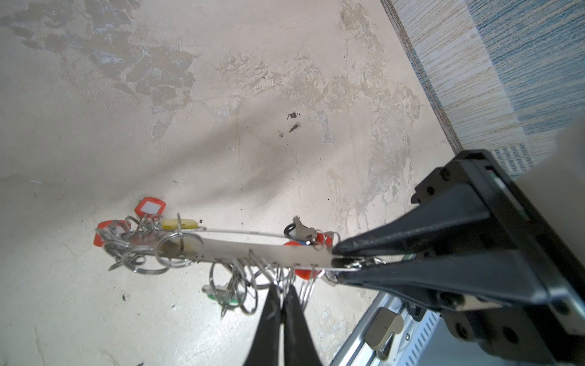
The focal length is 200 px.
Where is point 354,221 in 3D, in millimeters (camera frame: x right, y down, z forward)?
(124, 70, 343)

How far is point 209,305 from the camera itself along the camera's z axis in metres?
0.239

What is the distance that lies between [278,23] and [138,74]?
0.226 m

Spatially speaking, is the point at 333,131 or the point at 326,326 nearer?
the point at 326,326

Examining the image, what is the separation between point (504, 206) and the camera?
10.9 cm

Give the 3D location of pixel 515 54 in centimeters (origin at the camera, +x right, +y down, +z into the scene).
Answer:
(45.4, -22.1, 39.6)

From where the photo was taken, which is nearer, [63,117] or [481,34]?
[63,117]

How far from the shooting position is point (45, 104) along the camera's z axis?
204 mm

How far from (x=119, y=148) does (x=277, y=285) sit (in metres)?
0.230

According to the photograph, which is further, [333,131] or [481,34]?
[481,34]

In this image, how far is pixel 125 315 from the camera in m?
0.207

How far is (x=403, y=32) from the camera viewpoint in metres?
0.509

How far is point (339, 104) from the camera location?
367 mm

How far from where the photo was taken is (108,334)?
0.656 feet

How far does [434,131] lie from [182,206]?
0.550 metres

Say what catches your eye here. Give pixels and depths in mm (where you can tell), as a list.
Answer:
- small silver rings (234,285)
- large flat grey C-shaped keyring (253,250)
- beige mottled tabletop (189,127): 257 mm

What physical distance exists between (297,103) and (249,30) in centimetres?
12.5

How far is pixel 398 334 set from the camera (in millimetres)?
318
